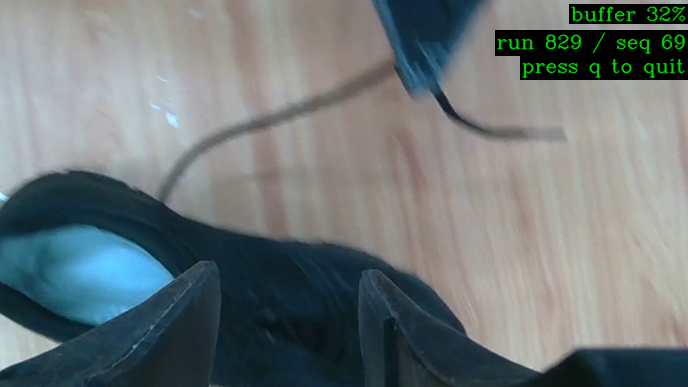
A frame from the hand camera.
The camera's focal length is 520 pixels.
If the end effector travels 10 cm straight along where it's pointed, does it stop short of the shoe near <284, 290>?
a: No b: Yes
a
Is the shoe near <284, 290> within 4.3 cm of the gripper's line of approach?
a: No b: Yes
a
